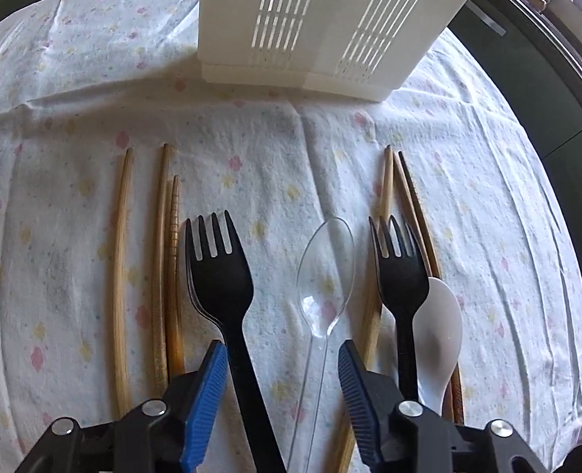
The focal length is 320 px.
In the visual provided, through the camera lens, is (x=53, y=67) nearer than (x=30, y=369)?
No

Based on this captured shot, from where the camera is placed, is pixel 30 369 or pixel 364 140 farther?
pixel 364 140

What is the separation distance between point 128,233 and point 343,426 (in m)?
0.137

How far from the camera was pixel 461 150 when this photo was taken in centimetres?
21.9

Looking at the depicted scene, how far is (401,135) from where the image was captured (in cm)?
20.1

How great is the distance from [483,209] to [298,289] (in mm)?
156

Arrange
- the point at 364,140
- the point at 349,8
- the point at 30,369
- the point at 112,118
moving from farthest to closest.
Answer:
the point at 364,140
the point at 112,118
the point at 349,8
the point at 30,369

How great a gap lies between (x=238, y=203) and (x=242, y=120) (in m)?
0.054

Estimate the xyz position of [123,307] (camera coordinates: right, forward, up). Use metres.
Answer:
(-0.075, 0.123, -0.030)

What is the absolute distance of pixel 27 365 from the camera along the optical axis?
0.100m

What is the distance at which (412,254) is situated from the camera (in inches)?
5.93

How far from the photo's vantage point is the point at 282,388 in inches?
5.02

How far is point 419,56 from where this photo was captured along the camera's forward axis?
164 mm

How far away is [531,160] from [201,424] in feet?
1.184

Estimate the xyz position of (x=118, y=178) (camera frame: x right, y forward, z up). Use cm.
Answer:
(-8.8, 14.4, 3.2)

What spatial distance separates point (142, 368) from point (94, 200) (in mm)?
86

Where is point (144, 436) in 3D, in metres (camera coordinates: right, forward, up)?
(-0.036, 0.059, -0.047)

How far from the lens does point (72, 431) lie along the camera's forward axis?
5.5cm

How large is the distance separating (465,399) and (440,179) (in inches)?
5.67

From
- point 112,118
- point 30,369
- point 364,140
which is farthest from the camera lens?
point 364,140

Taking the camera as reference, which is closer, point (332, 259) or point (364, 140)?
point (332, 259)

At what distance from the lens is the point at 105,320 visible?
0.119 meters

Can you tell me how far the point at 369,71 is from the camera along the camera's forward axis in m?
0.178
